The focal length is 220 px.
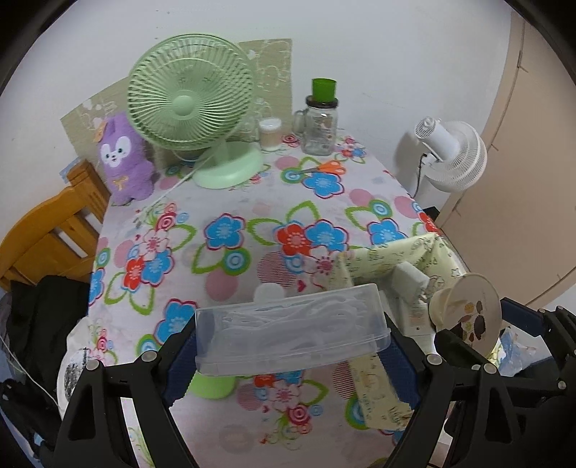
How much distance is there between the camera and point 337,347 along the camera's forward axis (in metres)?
0.088

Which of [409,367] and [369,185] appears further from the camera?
[369,185]

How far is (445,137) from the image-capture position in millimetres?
510

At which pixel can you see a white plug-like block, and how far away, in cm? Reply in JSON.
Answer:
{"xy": [409, 279], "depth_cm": 25.5}

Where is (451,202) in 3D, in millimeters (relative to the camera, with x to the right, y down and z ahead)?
(1018, -310, 1103)

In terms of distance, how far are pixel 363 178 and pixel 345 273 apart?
314 mm

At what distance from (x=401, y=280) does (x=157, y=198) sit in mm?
508

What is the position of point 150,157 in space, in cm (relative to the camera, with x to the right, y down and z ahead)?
(-37.0, -24.8, 46.1)

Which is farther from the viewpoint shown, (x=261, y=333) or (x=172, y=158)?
(x=172, y=158)

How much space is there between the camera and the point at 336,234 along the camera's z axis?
36.9cm

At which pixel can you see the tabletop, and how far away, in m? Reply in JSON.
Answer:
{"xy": [252, 202], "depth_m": 0.414}

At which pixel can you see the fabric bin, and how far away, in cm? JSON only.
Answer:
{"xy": [374, 257], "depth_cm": 24.5}

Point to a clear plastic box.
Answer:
(292, 333)

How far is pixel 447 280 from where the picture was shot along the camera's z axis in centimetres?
23.2

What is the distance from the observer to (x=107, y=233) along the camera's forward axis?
1.269ft

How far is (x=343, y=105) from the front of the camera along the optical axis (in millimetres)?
538

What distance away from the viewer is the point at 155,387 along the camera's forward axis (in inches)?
2.08

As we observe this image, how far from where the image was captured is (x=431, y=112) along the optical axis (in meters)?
0.616

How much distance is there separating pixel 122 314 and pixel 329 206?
0.425 metres

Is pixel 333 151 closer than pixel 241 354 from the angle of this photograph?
No

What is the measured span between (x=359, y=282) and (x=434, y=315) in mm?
157
